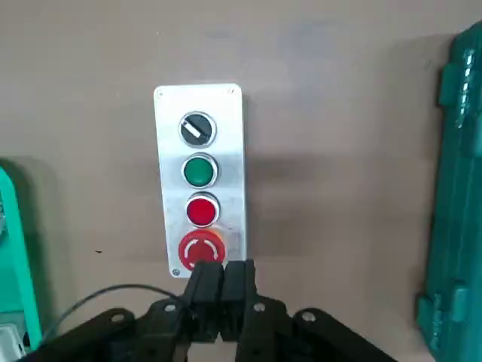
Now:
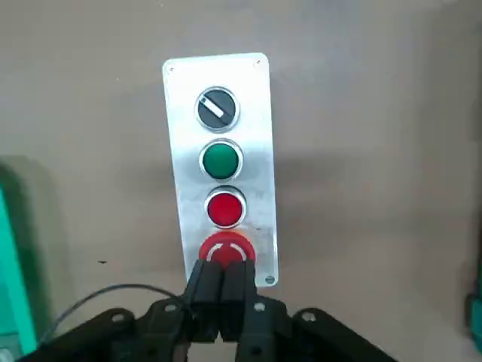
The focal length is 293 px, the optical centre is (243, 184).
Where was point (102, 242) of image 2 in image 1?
[98, 234]
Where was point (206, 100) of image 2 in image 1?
[187, 123]
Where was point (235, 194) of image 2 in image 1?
[210, 199]
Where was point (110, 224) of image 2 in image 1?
[106, 219]
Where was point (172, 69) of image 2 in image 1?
[161, 94]
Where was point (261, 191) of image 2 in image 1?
[233, 197]
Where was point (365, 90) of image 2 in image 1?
[331, 112]
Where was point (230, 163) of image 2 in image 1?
[207, 174]
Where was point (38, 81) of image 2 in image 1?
[47, 93]
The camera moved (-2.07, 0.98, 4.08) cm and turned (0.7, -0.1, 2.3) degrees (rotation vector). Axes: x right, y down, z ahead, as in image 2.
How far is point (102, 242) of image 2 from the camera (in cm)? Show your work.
Same point in image 1: (98, 234)
Lens distortion: small
Corrected for the turn = (98, 234) rotated by (-0.7, 0.1, -2.3) degrees = (101, 243)
Shift in x = 101 - 102 = -1 px, too small to triangulate
Estimated depth ~ 29.1 cm
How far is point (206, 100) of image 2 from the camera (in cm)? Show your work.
Same point in image 1: (187, 123)
Lens distortion: small
Corrected for the turn = (187, 123) rotated by (-0.7, 0.1, -2.3) degrees = (185, 129)
Shift in y = 129 - 100 = 29 px
Pixels from centre = 129 - 184 = -55 px
Depth = (focal length * move down - pixels from centre * move ahead) / shift = (293 * 0.98 - (-55) * 4.08) / 29 = (287.14 - (-224.4)) / 29 = 511.54 / 29 = 17.6 cm
